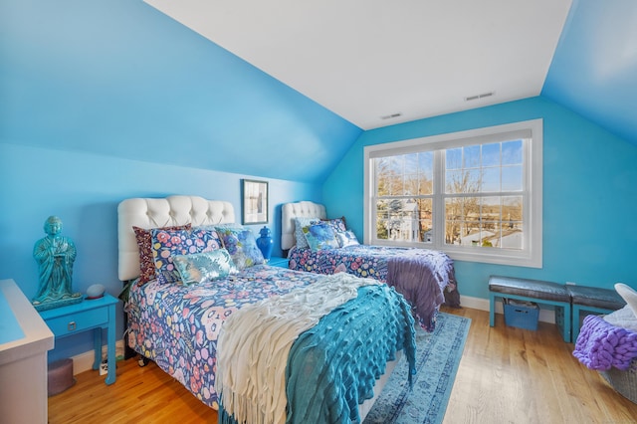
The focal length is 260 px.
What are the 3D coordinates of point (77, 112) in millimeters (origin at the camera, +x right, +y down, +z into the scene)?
(-1718, -705, 1887)

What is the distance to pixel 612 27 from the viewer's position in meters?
1.52

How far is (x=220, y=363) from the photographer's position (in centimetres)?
133

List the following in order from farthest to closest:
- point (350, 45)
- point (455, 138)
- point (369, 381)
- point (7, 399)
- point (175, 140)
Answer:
1. point (455, 138)
2. point (175, 140)
3. point (350, 45)
4. point (369, 381)
5. point (7, 399)

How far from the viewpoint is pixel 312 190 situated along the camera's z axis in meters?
4.54

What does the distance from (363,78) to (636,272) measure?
322cm

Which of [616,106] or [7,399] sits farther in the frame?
[616,106]

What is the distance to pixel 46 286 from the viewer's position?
1.78 meters

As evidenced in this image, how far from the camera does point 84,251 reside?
210 centimetres

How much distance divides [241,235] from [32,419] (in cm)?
187

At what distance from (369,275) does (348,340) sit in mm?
1818

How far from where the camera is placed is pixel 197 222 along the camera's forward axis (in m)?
2.72

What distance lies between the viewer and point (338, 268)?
3.19 m

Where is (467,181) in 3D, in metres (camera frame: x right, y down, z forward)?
(1.96, -0.40, 3.49)

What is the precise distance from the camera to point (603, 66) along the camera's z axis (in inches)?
73.0

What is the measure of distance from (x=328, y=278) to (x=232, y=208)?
158cm

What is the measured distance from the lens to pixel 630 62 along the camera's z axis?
1.65m

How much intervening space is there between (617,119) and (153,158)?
4.18 meters

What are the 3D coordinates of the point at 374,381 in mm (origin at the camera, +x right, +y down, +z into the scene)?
(290, 876, 1368)

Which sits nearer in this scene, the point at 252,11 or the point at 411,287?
the point at 252,11

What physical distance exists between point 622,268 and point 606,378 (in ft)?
4.32

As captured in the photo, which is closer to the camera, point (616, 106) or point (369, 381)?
point (369, 381)

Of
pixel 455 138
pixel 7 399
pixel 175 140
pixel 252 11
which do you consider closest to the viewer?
pixel 7 399
